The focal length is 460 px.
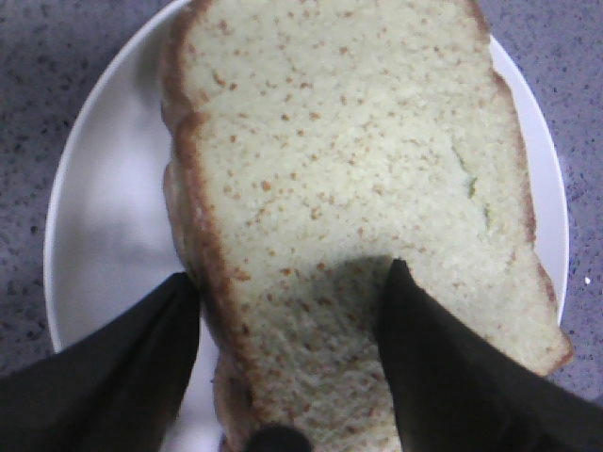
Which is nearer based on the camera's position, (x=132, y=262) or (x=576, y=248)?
(x=132, y=262)

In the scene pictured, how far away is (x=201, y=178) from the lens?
10.9 cm

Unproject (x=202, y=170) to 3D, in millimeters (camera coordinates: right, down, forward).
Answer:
(-24, -8, 109)

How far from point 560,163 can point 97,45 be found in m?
0.197

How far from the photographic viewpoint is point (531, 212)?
5.96 inches

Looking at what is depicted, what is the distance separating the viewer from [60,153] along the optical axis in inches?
5.16

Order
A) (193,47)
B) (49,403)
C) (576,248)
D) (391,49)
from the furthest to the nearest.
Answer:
(576,248) > (391,49) > (193,47) > (49,403)

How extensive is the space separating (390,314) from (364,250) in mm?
18

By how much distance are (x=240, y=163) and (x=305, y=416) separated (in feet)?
0.218

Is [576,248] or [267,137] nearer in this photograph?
[267,137]

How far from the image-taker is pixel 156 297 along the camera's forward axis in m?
0.102

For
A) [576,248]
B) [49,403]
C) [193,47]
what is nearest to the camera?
[49,403]

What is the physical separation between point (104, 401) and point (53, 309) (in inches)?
1.96

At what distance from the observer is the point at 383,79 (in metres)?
0.129

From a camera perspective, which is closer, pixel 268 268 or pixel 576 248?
pixel 268 268

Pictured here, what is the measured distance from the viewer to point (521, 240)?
5.82 inches

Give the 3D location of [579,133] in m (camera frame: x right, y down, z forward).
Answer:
(0.132, -0.034, 0.221)

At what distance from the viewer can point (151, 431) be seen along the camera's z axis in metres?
0.092

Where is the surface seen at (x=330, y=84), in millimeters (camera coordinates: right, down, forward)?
(7, -32, 122)

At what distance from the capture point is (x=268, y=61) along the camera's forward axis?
0.116 metres

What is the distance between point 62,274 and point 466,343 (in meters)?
0.094

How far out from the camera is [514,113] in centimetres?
14.8

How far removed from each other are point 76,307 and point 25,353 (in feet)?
0.081
